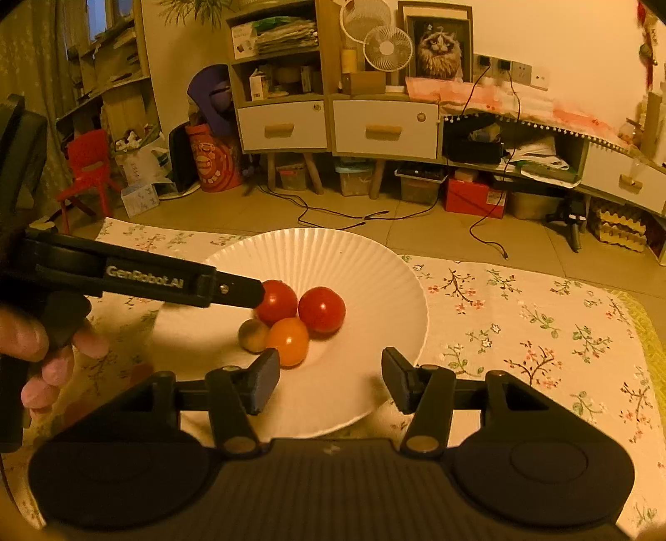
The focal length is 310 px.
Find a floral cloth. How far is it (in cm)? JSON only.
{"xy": [570, 338], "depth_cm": 21.0}
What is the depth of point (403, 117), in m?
0.89
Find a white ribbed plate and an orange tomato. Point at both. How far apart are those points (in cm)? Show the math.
White ribbed plate: at (317, 397), depth: about 18.5 cm
Orange tomato: at (290, 337), depth: about 21.2 cm
Offset across the image: about 3.9 cm
Depth offset = 21.2 - 18.5 = 2.7 cm
Straight-line distance = sqrt(offset across the image^2 + depth offset^2) = sqrt(3.9^2 + 2.7^2) = 4.7 cm
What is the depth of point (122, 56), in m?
1.20
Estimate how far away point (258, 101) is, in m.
1.00
